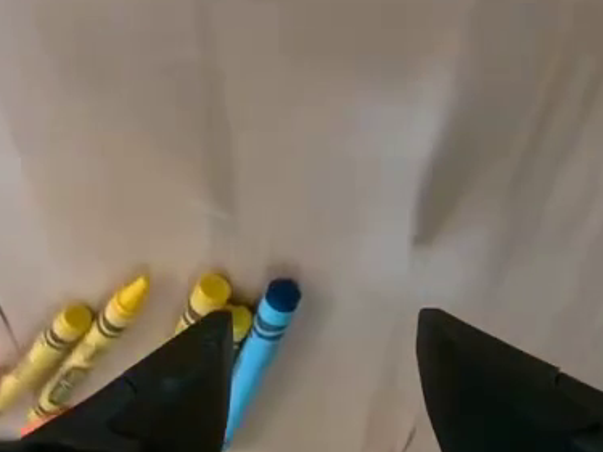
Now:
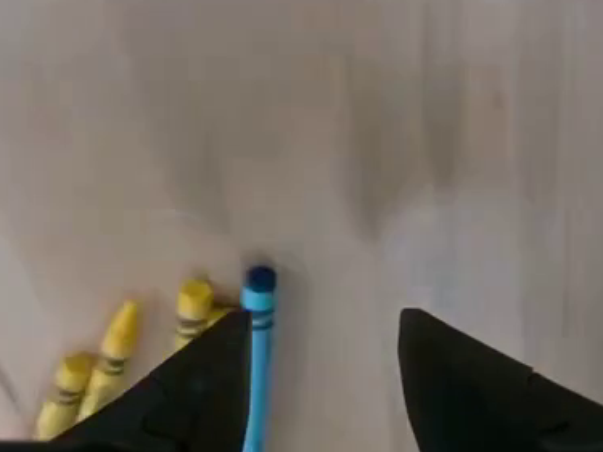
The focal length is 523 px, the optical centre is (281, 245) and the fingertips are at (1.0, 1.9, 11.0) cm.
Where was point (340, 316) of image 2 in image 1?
[354, 337]
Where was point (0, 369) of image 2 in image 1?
out of view
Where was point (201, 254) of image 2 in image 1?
[224, 251]
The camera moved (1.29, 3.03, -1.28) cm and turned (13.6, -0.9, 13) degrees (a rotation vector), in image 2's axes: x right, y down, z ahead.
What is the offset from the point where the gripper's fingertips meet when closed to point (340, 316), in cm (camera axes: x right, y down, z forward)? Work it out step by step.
Same point in image 1: (354, 337)
Lens distortion: small
With the camera's turn undone = (354, 337) rotated by (-13.6, 0.9, -13) degrees = (403, 451)
Shift in y = 451 - 316 = 135 px
Pixels from centre = 451 - 245 = 206 px
Depth = (focal length * move down - pixels from centre * move ahead) / shift = (523 * 3.03 - 206 * (-1.28)) / 135 = (1584.69 - (-263.68)) / 135 = 1848.37 / 135 = 13.7 cm
Right of the camera = (x - centre x) * depth / focal length = (340 - 281) * 13.7 / 523 = 1.5 cm
Down from the camera = (y - centre y) * depth / focal length = (316 - 245) * 13.7 / 523 = 1.9 cm
Offset = (right, down, depth) - fingertips = (1.5, 1.9, 13.7) - (1.0, 1.9, 11.0) = (0.5, 0.0, 2.7) cm
Between the fingers? no
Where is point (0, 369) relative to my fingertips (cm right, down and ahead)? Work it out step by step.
Same point in image 1: out of view, so can't triangulate
Estimated depth: about 15.2 cm
Right of the camera = (x - centre x) * depth / focal length = (0 - 281) * 15.2 / 523 = -8.2 cm
Down from the camera = (y - centre y) * depth / focal length = (369 - 245) * 15.2 / 523 = 3.6 cm
Offset = (right, down, depth) - fingertips = (-8.2, 3.6, 15.2) - (1.0, 1.9, 11.0) = (-9.2, 1.7, 4.2) cm
Between the fingers? no
